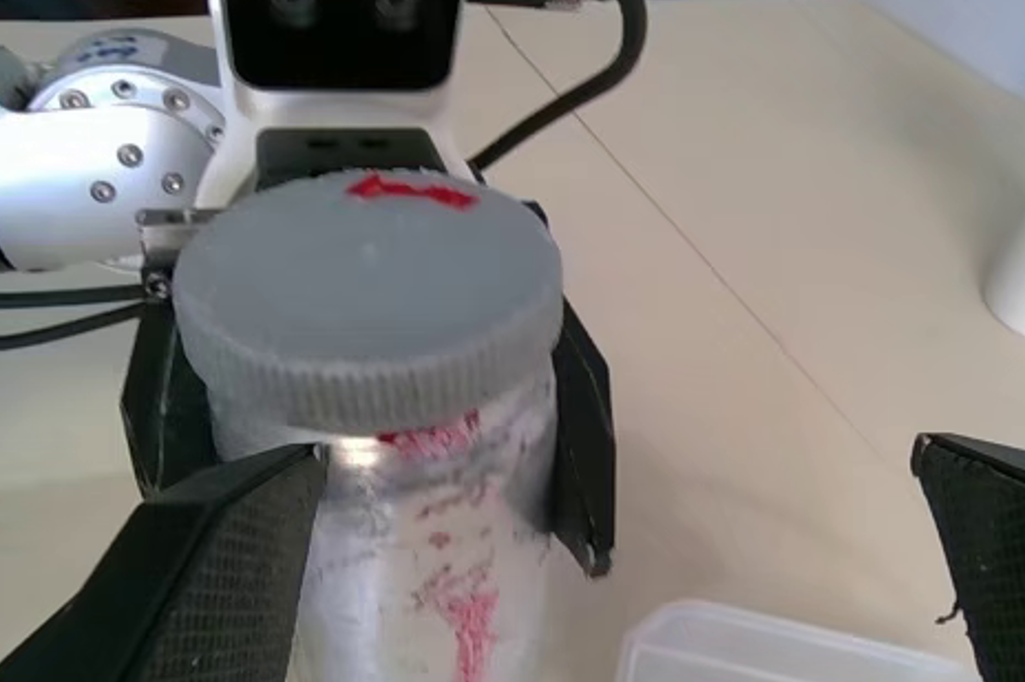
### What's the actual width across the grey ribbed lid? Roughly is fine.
The width across the grey ribbed lid works out to 5 cm.

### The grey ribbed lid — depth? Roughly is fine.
In this image, the depth of the grey ribbed lid is roughly 11 cm.

